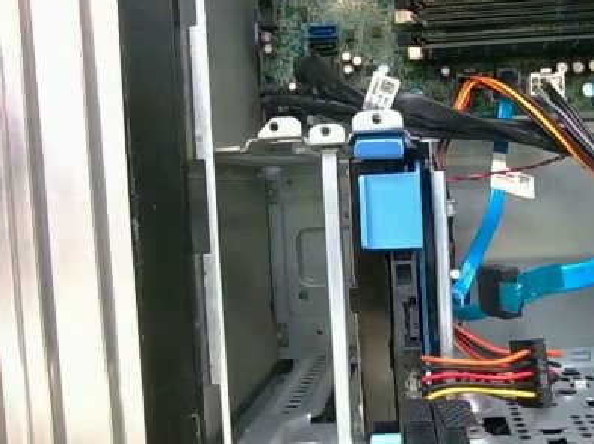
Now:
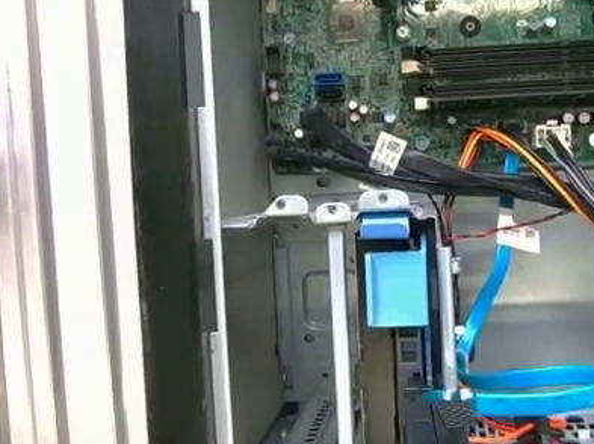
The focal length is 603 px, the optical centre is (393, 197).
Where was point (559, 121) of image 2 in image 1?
[553, 70]
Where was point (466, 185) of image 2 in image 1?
[461, 127]
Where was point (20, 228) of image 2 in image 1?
[12, 189]
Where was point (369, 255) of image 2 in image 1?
[363, 177]
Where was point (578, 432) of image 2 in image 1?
[574, 382]
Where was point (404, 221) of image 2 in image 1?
[398, 141]
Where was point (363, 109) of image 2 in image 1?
[357, 61]
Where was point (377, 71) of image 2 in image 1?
[370, 24]
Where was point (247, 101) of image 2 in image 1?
[240, 49]
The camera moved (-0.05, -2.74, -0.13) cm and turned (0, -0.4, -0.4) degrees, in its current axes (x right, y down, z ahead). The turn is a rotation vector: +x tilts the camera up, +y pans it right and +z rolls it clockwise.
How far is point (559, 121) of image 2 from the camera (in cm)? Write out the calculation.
In image 1: (553, 70)
Lens distortion: small
Without the rotation = (553, 70) rotated by (0, 0.4, 0.4) degrees = (558, 71)
Disparity in y = 71 - 121 = -50 px
Pixels from centre = 71 - 197 = -126 px
Depth = (focal length * move down - pixels from centre * move ahead) / disparity = (603 * (-2.74) - (-126) * (-0.13)) / (-50) = (-1652.22 - 16.38) / (-50) = -1668.6 / (-50) = 33.4 cm
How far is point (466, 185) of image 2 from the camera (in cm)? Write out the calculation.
In image 1: (461, 127)
Lens distortion: small
Without the rotation = (461, 127) rotated by (0, 0.4, 0.4) degrees = (466, 127)
Disparity in y = 127 - 185 = -58 px
Pixels from centre = 127 - 197 = -70 px
Depth = (focal length * move down - pixels from centre * move ahead) / disparity = (603 * (-2.74) - (-70) * (-0.13)) / (-58) = (-1652.22 - 9.1) / (-58) = -1661.32 / (-58) = 28.6 cm
